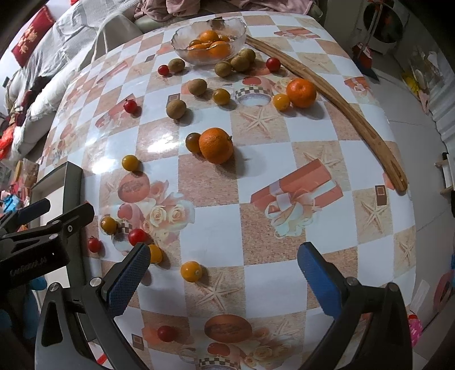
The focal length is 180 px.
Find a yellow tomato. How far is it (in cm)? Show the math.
Location: (191, 271)
Endpoints: (180, 266), (202, 276)
Size in the image = √((202 - 180)² + (276 - 266)²) = 24 px
Real size ≈ 2.3 cm
Depth = focal length · real size / size in the image = 180 · 2.3 / 24 = 17.2 cm
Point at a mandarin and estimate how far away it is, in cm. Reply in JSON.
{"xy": [215, 145], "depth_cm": 16.1}
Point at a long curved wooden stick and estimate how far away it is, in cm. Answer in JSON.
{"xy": [335, 97], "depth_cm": 17.4}
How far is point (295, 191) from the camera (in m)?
0.17
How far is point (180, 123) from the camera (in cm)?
21.0
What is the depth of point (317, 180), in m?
0.17
